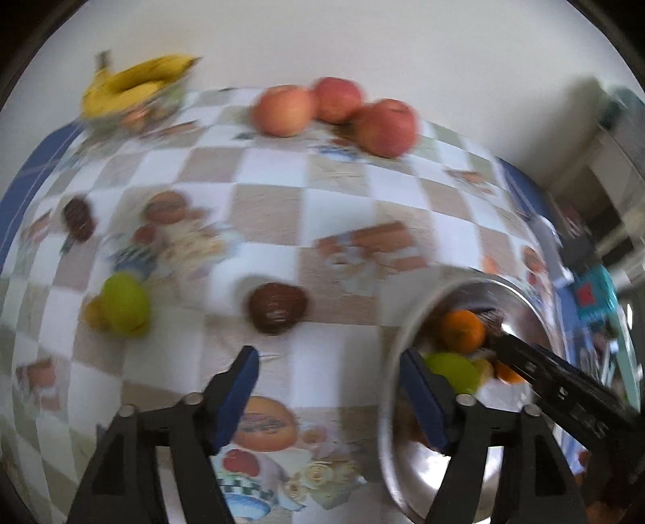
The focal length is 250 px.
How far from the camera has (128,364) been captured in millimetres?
137

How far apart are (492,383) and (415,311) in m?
0.129

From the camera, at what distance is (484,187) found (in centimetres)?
31.9

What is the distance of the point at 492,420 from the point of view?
0.203ft

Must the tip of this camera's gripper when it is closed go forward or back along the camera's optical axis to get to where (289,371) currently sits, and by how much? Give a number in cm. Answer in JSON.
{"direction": "forward", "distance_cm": 3.4}

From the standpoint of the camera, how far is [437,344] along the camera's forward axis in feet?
0.627

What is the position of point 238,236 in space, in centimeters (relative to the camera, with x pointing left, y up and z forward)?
(7.4, 3.9, 19.6)

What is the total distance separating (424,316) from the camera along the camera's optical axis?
167 millimetres

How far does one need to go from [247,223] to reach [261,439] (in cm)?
17.0

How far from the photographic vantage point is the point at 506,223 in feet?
0.899

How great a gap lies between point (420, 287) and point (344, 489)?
180mm

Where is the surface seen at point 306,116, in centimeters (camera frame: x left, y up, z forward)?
(2.4, 19.3, 23.8)

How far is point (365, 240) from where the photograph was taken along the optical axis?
0.705 ft

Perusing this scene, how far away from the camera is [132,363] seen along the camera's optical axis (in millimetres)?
138

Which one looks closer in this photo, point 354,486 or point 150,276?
point 354,486

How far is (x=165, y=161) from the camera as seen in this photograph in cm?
21.2

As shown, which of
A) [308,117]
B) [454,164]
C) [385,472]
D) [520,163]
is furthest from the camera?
[520,163]

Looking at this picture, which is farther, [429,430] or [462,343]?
[462,343]

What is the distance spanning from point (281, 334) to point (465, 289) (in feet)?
0.516

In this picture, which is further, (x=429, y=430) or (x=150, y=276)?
(x=150, y=276)

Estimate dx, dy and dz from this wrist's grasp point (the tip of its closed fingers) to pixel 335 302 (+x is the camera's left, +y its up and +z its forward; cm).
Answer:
(-0.7, 2.0, 6.1)

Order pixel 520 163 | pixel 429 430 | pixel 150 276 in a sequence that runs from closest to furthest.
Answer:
pixel 429 430 → pixel 150 276 → pixel 520 163

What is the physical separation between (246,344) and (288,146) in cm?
21.7

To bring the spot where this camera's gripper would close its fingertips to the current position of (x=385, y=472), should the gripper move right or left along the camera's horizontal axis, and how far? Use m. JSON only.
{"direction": "right", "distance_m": 0.037}

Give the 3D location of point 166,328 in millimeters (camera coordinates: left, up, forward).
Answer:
(120, -34, 156)

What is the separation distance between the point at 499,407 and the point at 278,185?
311 millimetres

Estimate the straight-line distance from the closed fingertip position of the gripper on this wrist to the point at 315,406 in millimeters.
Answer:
58
